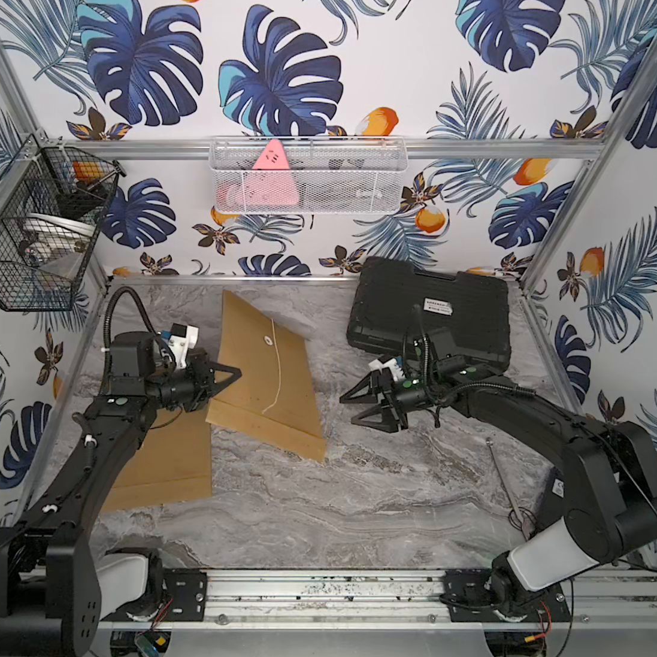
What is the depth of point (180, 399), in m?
0.719
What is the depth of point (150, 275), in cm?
129.1
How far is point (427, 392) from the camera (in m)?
0.718
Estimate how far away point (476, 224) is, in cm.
114.0
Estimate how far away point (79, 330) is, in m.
1.170
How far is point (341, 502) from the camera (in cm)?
86.8
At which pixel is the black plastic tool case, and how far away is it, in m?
(462, 315), 1.068 m
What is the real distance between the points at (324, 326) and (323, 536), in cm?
50.6
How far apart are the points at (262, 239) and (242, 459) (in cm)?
57.6
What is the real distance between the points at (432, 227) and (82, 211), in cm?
82.8
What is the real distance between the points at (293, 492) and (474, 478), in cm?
36.4
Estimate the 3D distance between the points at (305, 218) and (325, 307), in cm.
23.5
